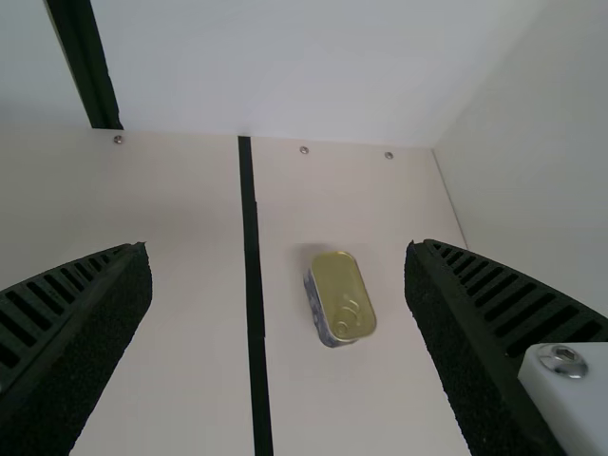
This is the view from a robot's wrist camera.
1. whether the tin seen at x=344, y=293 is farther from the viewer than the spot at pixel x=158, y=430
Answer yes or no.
yes
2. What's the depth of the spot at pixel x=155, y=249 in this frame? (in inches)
17.1
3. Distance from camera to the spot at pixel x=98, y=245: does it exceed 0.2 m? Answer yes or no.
yes
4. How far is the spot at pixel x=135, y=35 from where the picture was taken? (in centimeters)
39.4
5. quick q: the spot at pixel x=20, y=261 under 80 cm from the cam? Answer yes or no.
yes
